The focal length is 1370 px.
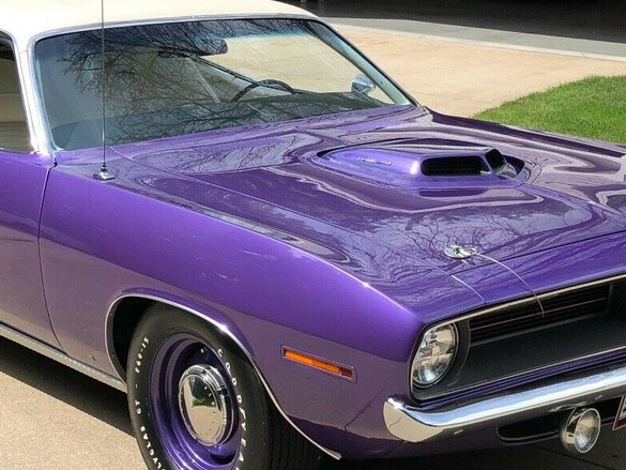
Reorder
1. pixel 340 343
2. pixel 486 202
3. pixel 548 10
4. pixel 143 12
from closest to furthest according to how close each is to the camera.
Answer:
pixel 340 343 < pixel 486 202 < pixel 143 12 < pixel 548 10

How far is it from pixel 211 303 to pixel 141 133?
1085 millimetres

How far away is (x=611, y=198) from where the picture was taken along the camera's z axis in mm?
4271

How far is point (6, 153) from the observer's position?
4701mm

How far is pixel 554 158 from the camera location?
4.80 metres

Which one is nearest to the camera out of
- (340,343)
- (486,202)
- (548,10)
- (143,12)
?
(340,343)

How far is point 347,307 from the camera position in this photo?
349cm

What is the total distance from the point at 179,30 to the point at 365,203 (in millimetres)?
1465

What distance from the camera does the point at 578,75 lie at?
13029mm

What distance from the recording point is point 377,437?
3.56m

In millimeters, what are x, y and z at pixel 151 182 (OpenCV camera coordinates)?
(-505, -164, 4290)

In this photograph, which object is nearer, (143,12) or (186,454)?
(186,454)

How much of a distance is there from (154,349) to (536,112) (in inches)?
275

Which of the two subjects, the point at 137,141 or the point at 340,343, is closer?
the point at 340,343

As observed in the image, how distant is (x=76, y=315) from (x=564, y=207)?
62.0 inches

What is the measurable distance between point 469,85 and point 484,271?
896cm

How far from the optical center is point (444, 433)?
3475 millimetres

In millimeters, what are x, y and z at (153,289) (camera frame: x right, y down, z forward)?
(-467, 160, 4029)

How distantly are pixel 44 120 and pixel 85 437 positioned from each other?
1110mm

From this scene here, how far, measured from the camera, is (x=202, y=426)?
4.08 meters

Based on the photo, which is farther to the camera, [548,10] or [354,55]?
[548,10]

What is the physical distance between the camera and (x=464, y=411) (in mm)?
3528

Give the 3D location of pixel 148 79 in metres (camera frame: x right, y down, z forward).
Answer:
(-0.60, -0.56, 4.95)
